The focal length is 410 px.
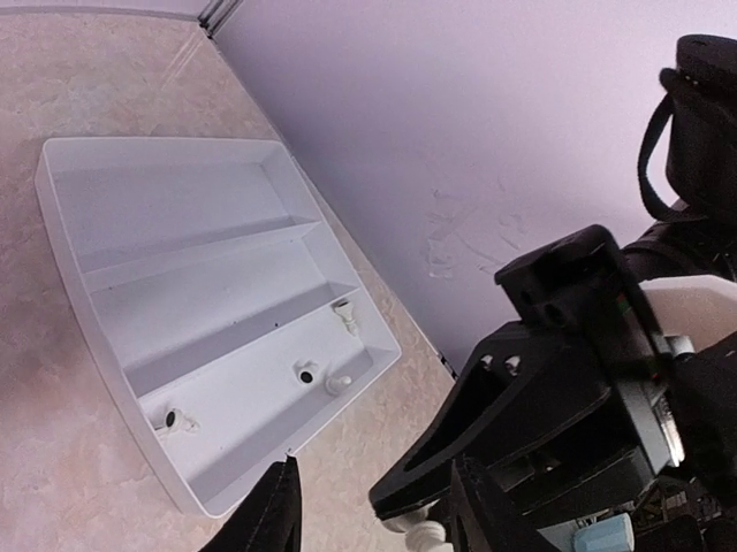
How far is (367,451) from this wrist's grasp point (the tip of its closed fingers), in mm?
284

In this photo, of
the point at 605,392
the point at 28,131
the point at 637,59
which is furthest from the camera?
the point at 637,59

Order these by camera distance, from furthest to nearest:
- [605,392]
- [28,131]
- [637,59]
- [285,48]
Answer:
[285,48], [637,59], [28,131], [605,392]

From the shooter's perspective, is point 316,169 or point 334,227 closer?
point 334,227

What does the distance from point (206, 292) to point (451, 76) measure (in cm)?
39.2

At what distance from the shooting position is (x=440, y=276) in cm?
58.6

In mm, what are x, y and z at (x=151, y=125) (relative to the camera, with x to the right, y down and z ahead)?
(-209, -145, 333)

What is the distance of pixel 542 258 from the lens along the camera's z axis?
121 millimetres

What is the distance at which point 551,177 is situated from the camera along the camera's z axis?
477 mm

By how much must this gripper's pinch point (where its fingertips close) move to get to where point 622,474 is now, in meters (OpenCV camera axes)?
(0.074, 0.008, 0.000)

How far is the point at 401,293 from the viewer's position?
0.616 meters

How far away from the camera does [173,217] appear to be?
311 millimetres

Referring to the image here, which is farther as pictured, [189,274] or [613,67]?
[613,67]

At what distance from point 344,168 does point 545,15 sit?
1.142 feet

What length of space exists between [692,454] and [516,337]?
7.5 centimetres

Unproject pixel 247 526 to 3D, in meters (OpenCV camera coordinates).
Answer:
(-0.023, 0.047, 0.064)

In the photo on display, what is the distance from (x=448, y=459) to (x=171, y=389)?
0.208 meters

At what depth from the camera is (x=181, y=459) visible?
222 mm

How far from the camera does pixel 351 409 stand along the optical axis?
1.213ft

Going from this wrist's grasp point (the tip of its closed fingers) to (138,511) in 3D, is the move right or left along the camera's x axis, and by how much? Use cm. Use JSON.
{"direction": "left", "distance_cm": 13.7}

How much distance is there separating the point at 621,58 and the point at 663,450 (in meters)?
0.481

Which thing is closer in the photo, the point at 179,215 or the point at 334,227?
the point at 179,215

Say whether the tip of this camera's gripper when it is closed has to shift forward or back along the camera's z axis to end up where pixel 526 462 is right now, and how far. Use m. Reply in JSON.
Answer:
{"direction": "forward", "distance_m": 0.029}

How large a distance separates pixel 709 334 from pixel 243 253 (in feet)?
1.130

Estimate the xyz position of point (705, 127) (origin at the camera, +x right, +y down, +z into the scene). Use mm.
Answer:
(119, -53, 103)

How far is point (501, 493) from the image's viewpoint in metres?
0.073

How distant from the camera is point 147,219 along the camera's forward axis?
0.948 ft
